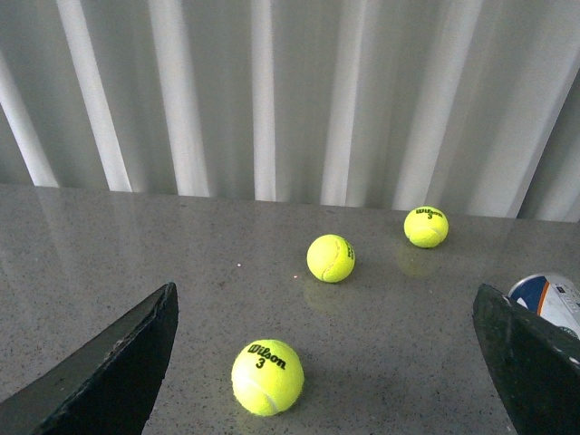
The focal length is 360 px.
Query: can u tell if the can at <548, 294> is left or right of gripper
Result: Right
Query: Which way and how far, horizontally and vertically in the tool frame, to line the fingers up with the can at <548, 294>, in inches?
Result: Right by 10.5 inches / down by 7.4 inches
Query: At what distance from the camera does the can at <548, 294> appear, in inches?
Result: 15.0 inches
